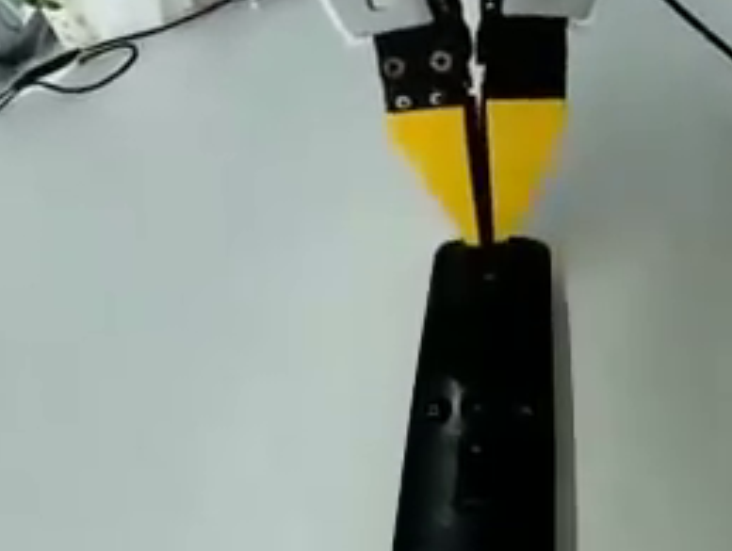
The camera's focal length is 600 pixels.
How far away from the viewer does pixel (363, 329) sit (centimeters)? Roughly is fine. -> 20 cm
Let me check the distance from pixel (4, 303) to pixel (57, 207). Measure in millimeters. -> 78 mm
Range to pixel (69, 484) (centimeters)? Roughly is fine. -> 19 cm
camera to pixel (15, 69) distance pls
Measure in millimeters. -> 712 mm
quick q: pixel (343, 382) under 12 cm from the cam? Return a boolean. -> false
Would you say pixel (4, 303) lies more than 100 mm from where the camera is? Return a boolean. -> true
